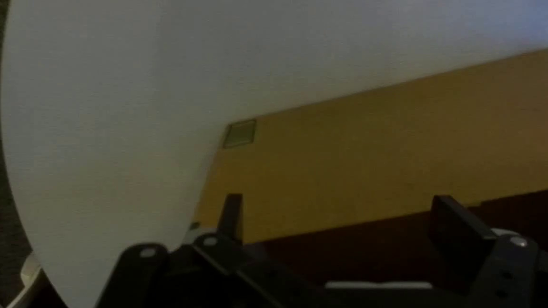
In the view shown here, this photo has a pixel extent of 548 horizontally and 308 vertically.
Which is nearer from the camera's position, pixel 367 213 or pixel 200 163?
pixel 367 213

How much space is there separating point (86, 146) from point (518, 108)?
1.783 ft

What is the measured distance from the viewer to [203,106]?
1.596 ft

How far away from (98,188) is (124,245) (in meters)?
0.12

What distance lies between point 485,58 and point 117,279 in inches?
19.56

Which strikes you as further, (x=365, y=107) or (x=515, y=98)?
(x=365, y=107)

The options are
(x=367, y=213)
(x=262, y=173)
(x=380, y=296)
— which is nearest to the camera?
(x=380, y=296)

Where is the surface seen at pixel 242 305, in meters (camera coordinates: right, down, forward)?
(-0.008, 0.041, 0.093)

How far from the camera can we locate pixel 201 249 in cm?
11.0

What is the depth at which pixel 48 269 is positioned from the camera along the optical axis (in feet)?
2.08

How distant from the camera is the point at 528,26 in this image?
0.43m

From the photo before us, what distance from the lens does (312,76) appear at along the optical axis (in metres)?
0.46

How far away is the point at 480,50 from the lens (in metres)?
0.44

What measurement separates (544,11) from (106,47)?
544mm

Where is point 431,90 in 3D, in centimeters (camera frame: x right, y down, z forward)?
(18.9, -7.6, 42.0)

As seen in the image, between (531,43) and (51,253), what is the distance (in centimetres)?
80.1

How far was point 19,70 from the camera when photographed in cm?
47.1

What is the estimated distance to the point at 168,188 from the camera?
1.798 ft

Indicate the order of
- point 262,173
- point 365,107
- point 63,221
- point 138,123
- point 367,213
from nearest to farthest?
point 367,213 → point 262,173 → point 365,107 → point 138,123 → point 63,221

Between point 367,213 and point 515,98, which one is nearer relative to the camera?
point 367,213

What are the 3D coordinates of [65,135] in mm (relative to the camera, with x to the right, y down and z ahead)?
(-307, -27, 513)

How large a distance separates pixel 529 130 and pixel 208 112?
1.198 ft

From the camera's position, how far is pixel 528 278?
0.295 feet
